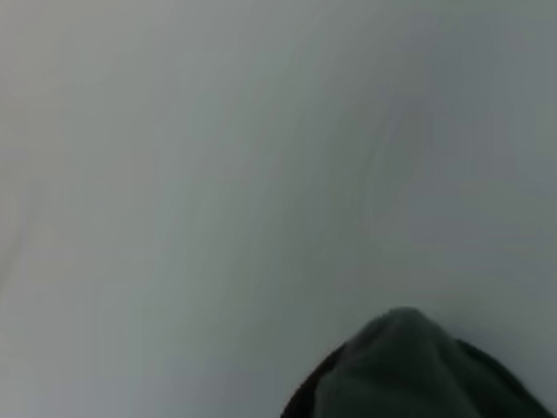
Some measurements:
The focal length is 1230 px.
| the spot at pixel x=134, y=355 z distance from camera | 39 centimetres. |
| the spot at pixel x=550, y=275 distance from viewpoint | 39 centimetres. |
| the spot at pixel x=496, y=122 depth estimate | 39 centimetres. |
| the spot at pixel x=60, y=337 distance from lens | 40 centimetres. |
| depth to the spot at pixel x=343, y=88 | 39 centimetres. |
